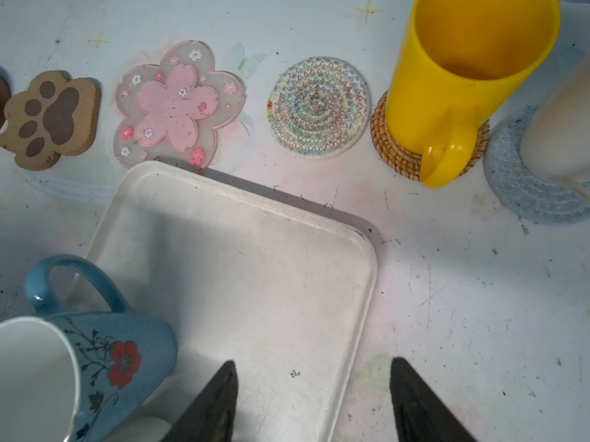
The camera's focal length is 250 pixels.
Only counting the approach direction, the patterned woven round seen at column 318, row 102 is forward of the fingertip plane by 22.7 cm.
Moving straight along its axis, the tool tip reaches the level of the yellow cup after 16.7 cm.
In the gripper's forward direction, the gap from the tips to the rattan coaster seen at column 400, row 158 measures 17.9 cm.
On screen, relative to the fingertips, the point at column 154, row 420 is lower.
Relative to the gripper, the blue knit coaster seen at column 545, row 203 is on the right.
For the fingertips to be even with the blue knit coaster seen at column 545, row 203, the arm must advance 14.0 cm.
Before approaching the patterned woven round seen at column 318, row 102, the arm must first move 1.2 cm to the right and 7.8 cm up.
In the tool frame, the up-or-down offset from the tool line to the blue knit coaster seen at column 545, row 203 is 0.8 cm up.
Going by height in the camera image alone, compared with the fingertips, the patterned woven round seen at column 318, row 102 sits higher.
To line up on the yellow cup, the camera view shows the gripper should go up.
